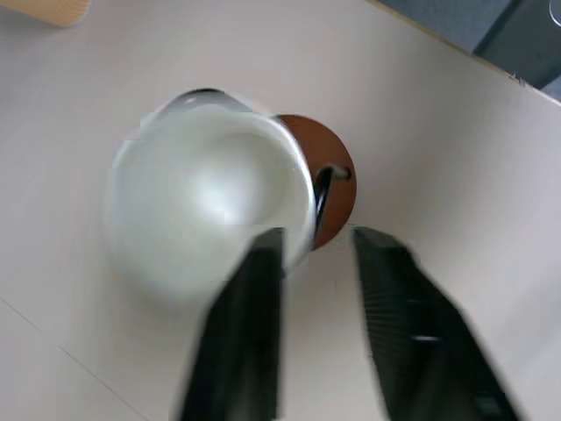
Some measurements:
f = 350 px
Prompt: What's the distance from my viewpoint to the point at (521, 183)? Give it in meters.
Response: Around 0.236 m.

Prompt: Estimate the camera's range to the point at (378, 189). Give it in meters.
Response: Its depth is about 0.248 m.

Prompt: how far away is the point at (282, 274) from the camera in this shot
Give it in meters.
Response: 0.079 m or so.

Prompt: Estimate the distance between the camera and the point at (501, 233). Give it in meters.
Response: About 0.242 m.

Prompt: What's the difference between how far the point at (292, 20) is and how far the point at (486, 361) is from the camera? Give it in meters.
Response: 0.181 m, approximately.

Prompt: Can you estimate how far the point at (378, 189) is from the point at (521, 183)? Give it in meters.
Response: Somewhere around 0.097 m.

